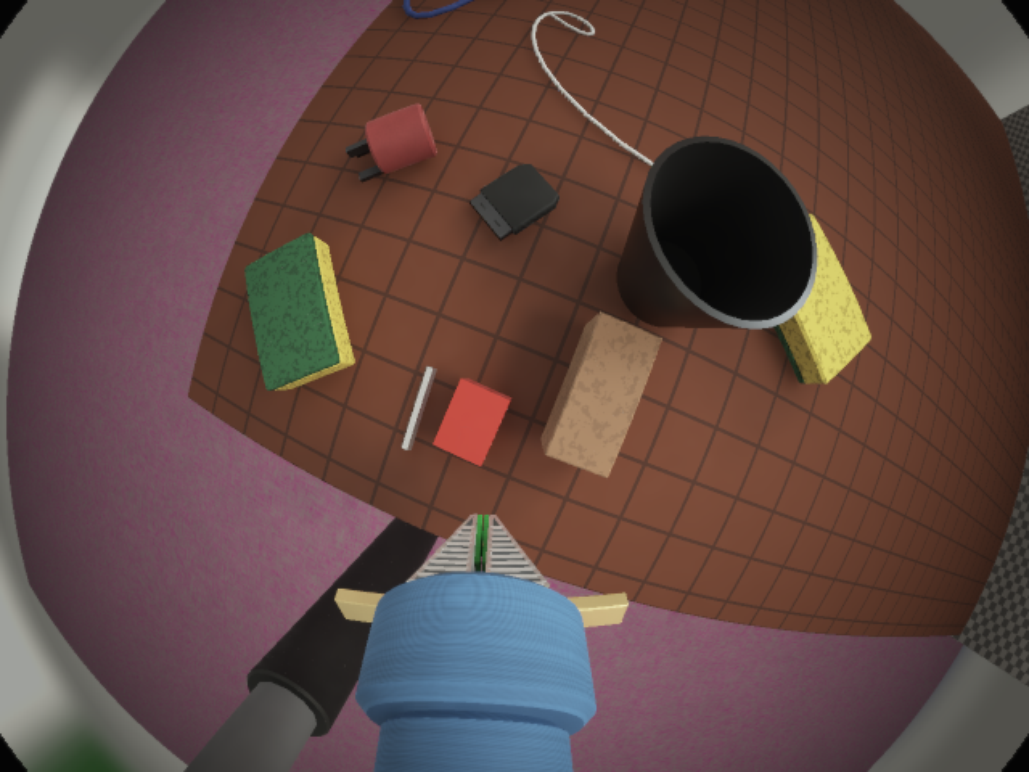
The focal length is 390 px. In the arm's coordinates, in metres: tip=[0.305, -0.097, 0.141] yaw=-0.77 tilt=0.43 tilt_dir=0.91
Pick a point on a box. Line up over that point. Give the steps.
Box: pixel (600, 394)
Where the gripper would land: (495, 481)
Offset right in the picture ≈ 0.052 m
Offset up in the picture ≈ 0.054 m
Picture right, in the arm's axes = (cos(yaw), sin(yaw)) = (cos(-0.77), sin(-0.77)) = (0.718, -0.696)
Picture up, in the arm's axes = (-sin(yaw), cos(yaw)) = (0.696, 0.718)
Move = offset right × picture right + offset up × picture up = 0.052 × (0.718, -0.696) + 0.054 × (0.696, 0.718) = (0.075, 0.003) m
New position = tip + move = (0.305, -0.097) + (0.075, 0.003) = (0.380, -0.094) m
Distance to move = √(0.075² + 0.003²) = 0.075 m
Lined up before the move (within 0.02 m)? 0.075 ≥ 0.02, so no
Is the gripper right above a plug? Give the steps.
Plug: pixel (515, 201)
Where the gripper would land: (495, 481)
Offset right in the picture ≈ 0.012 m
Offset up in the picture ≈ 0.167 m
Picture right, in the arm's axes = (cos(yaw), sin(yaw)) = (cos(-0.77), sin(-0.77)) = (0.718, -0.696)
Picture up, in the arm's axes = (-sin(yaw), cos(yaw)) = (0.696, 0.718)
Move = offset right × picture right + offset up × picture up = 0.012 × (0.718, -0.696) + 0.167 × (0.696, 0.718) = (0.125, 0.112) m
New position = tip + move = (0.305, -0.097) + (0.125, 0.112) = (0.430, 0.015) m
Distance to move = √(0.125² + 0.112²) = 0.168 m
Lined up (within 0.02 m)? 0.168 ≥ 0.02, so no
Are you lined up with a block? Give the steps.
Block: pixel (471, 420)
Where the gripper would land: (495, 481)
Offset right in the picture ≈ -0.010 m
Offset up in the picture ≈ 0.040 m
Picture right, in the arm's axes = (cos(yaw), sin(yaw)) = (cos(-0.77), sin(-0.77)) = (0.718, -0.696)
Picture up, in the arm's axes = (-sin(yaw), cos(yaw)) = (0.696, 0.718)
Move = offset right × picture right + offset up × picture up = -0.010 × (0.718, -0.696) + 0.040 × (0.696, 0.718) = (0.021, 0.036) m
New position = tip + move = (0.305, -0.097) + (0.021, 0.036) = (0.326, -0.061) m
Distance to move = √(0.021² + 0.036²) = 0.042 m
Lined up (within 0.02 m)? 0.042 ≥ 0.02, so no
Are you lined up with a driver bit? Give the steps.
Driver bit: pixel (418, 407)
Where the gripper would land: (495, 481)
Offset right in the picture ≈ -0.044 m
Offset up in the picture ≈ 0.045 m
Picture right, in the arm's axes = (cos(yaw), sin(yaw)) = (cos(-0.77), sin(-0.77)) = (0.718, -0.696)
Picture up, in the arm's axes = (-sin(yaw), cos(yaw)) = (0.696, 0.718)
Move = offset right × picture right + offset up × picture up = -0.044 × (0.718, -0.696) + 0.045 × (0.696, 0.718) = (0.000, 0.063) m
New position = tip + move = (0.305, -0.097) + (0.000, 0.063) = (0.305, -0.034) m
Distance to move = √(0.000² + 0.063²) = 0.063 m
Lined up (within 0.02 m)? 0.063 ≥ 0.02, so no
